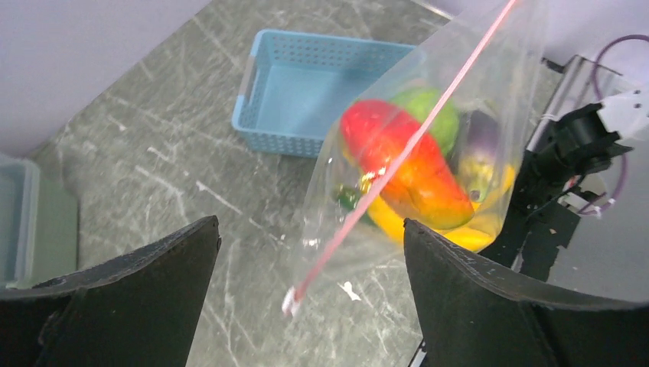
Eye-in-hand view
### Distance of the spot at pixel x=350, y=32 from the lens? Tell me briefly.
Around 69.1 cm.

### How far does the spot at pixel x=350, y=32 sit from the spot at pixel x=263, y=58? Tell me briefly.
~21.1 cm

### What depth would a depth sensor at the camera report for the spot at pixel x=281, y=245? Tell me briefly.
The depth is 51.8 cm.

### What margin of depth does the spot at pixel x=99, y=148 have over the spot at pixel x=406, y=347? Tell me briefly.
Roughly 10.7 cm farther from the camera.

